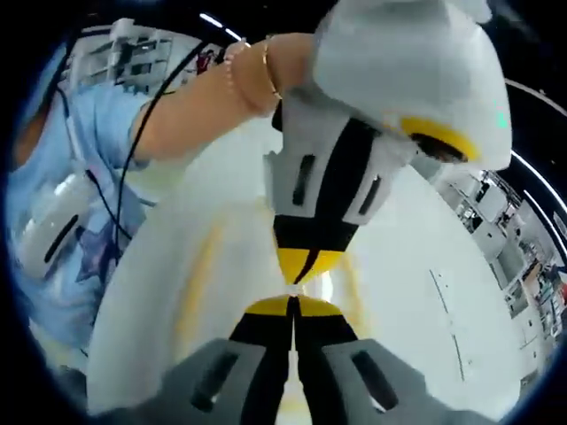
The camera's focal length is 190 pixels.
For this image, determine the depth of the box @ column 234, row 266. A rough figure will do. The depth is 9 inches.
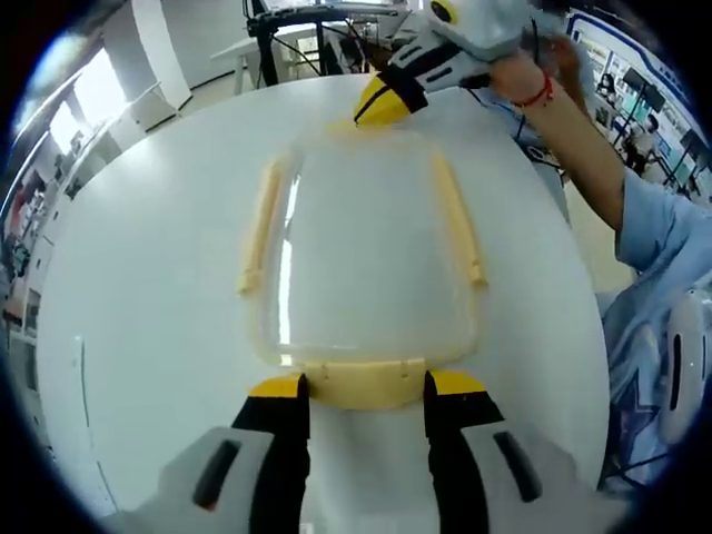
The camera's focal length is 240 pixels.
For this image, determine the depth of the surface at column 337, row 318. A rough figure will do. The depth is 5 inches.
